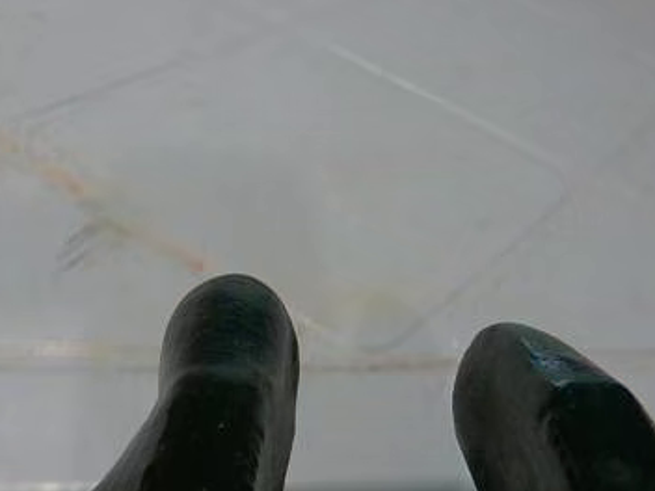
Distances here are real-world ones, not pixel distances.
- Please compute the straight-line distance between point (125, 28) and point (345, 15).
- 3.3 inches.
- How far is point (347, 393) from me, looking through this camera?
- 6.1 inches.
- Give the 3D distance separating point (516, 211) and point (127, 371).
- 4.7 inches.
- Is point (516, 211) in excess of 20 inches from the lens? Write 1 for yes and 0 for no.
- 0
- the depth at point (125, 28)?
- 9.6 inches.
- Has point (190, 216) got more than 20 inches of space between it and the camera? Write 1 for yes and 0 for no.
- 0
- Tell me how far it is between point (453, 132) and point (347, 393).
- 4.4 inches.
